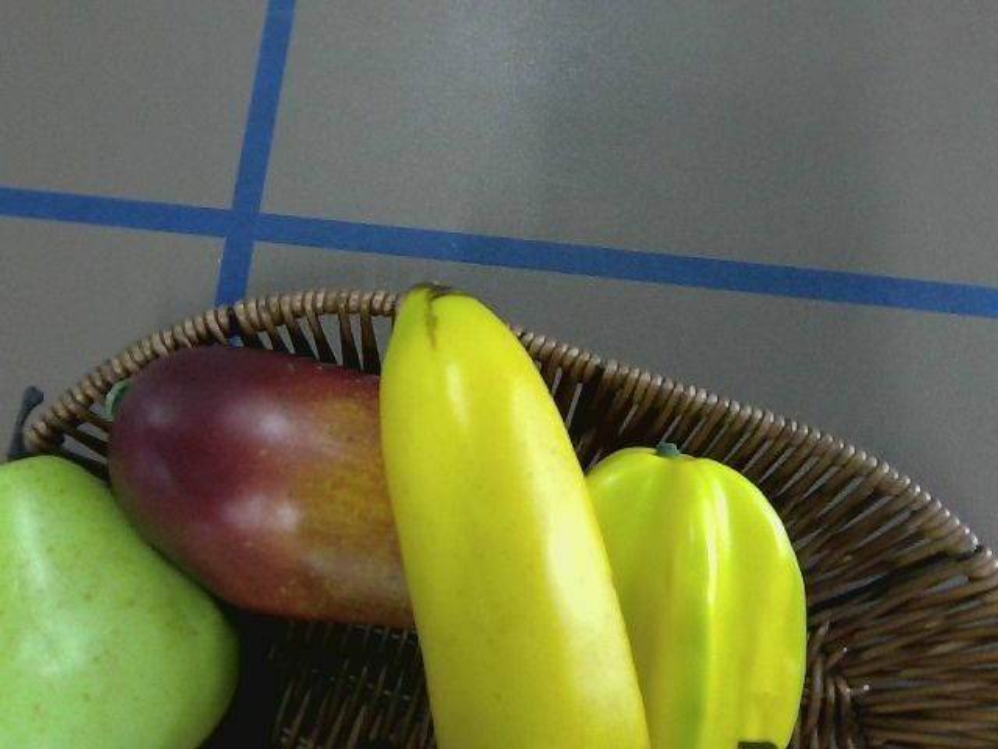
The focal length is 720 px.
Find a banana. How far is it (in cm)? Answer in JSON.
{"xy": [527, 662], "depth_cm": 13.4}
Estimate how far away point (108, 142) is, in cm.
25.2
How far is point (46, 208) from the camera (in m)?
0.250
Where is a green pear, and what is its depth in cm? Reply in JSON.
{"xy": [119, 654], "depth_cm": 16.2}
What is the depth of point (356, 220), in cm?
24.6
